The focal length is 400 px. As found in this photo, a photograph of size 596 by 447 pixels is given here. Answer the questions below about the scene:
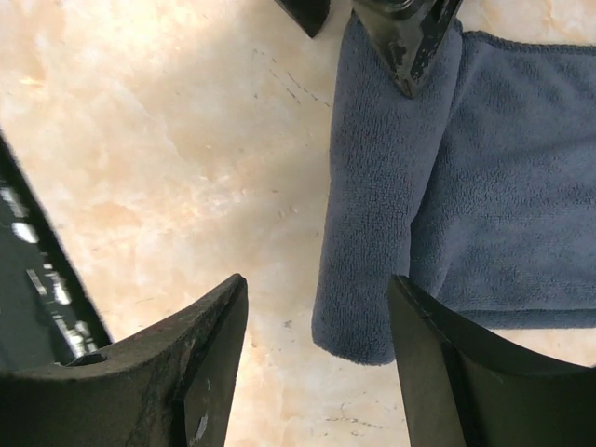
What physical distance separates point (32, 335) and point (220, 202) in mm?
116

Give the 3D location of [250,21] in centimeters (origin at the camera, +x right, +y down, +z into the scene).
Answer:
(-2.3, -9.9, 19.9)

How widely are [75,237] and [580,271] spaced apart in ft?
0.86

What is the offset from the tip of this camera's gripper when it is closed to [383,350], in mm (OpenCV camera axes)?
(28, 33, 22)

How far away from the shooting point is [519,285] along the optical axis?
0.666ft

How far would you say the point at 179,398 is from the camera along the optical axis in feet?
0.26

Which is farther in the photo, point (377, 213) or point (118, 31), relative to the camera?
point (118, 31)

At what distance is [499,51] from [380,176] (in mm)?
99

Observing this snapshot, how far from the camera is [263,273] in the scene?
0.696ft

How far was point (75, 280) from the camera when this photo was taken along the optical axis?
0.694 ft

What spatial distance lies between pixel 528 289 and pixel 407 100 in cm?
11.9

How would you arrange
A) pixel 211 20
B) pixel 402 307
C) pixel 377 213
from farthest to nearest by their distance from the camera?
pixel 211 20
pixel 377 213
pixel 402 307

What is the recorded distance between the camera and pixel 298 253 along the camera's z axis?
211 millimetres

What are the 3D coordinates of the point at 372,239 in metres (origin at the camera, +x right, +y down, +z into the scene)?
(0.033, 0.007, 0.173)

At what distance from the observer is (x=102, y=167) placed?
206 mm

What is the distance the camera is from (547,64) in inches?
7.78

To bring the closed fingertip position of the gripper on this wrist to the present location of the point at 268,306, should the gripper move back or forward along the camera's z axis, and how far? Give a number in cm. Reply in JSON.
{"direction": "forward", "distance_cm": 6.6}

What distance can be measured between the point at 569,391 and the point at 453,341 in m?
0.04

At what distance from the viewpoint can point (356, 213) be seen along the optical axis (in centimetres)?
17.4

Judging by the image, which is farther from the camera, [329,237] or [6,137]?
[6,137]

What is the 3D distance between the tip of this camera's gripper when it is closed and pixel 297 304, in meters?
0.07

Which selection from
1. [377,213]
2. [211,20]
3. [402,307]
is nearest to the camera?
[402,307]

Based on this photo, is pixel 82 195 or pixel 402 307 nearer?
pixel 402 307

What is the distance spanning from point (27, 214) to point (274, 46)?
147 mm

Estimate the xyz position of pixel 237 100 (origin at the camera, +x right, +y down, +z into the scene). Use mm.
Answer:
(-29, -61, 203)

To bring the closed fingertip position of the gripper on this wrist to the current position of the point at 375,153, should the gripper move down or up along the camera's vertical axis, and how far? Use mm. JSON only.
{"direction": "up", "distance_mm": 52}

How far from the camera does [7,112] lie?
0.665ft
